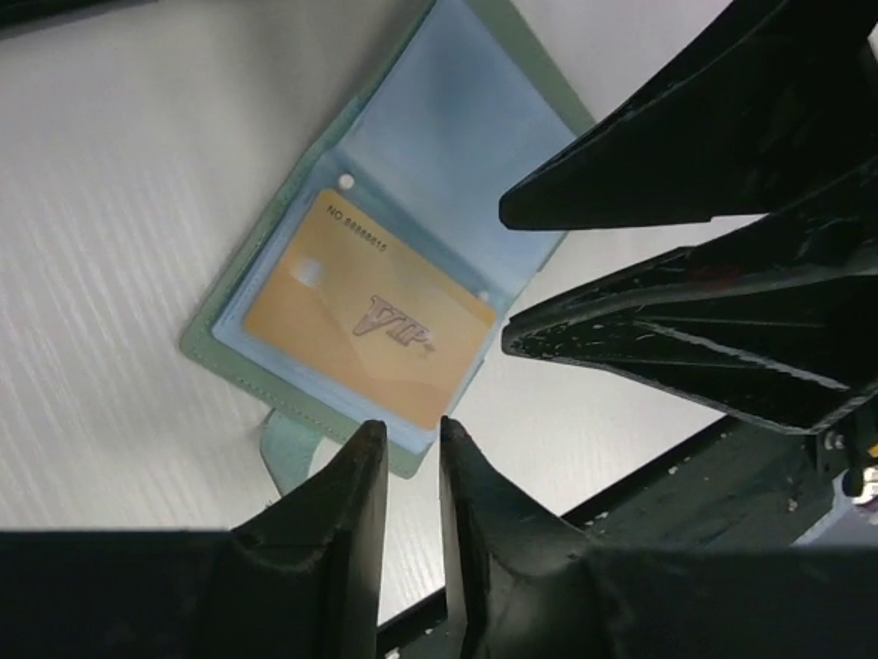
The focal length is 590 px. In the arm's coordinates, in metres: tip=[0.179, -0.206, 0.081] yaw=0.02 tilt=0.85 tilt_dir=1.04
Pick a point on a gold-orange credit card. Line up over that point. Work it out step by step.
Gold-orange credit card: pixel (371, 322)
Where the gripper would land: (317, 385)
Offset right in the picture: about 0.018 m
Offset up in the picture: about 0.023 m
Picture right, in the arm's axes = (cos(yaw), sin(yaw)) = (cos(0.02), sin(0.02)) = (1.000, 0.020)
Picture up, in the arm's axes = (-sin(yaw), cos(yaw)) = (-0.020, 1.000)
Move = offset right * picture right + offset up * picture up = 0.018 * (1.000, 0.020) + 0.023 * (-0.020, 1.000) = (0.018, 0.023) m
Goal = tip + move = (0.179, -0.206) + (0.018, 0.023) = (0.197, -0.183) m
Length of the move = sqrt(0.018^2 + 0.023^2) = 0.029 m
Lined up already (within 0.02 m)? 0.029 >= 0.02, so no
